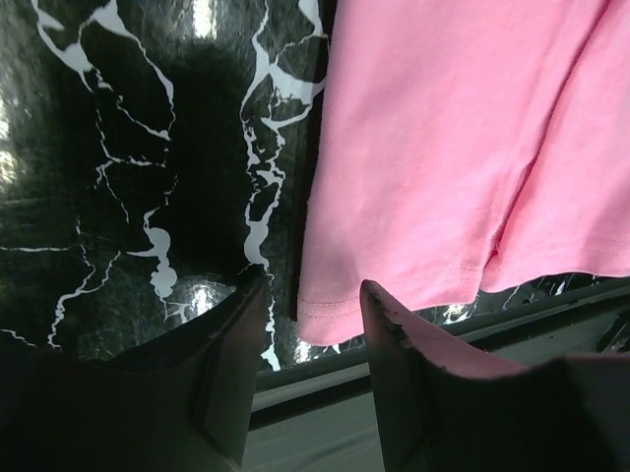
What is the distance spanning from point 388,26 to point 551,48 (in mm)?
80

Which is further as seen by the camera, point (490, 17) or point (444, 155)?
point (444, 155)

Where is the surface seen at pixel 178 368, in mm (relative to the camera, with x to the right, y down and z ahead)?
(-22, 21, 62)

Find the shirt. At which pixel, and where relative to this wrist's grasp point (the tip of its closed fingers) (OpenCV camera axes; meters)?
[443, 147], offset (0.052, -0.055, 0.000)

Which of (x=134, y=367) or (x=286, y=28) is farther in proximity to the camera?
(x=286, y=28)

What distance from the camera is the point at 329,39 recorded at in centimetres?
11.2

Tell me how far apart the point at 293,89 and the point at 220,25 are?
0.027 meters

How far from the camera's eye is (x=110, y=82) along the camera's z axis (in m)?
0.094

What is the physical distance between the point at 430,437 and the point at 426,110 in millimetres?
110

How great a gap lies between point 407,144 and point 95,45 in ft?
0.327

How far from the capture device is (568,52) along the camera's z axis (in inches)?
6.02

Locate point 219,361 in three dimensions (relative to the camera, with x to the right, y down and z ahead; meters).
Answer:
(-0.021, 0.027, 0.084)

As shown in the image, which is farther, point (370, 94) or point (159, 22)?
point (370, 94)

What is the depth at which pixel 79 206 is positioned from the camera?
0.348ft

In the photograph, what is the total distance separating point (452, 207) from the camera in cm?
17.0

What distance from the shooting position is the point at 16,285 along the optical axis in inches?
4.31

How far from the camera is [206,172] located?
11.7 cm

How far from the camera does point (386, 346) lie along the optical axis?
0.098 meters
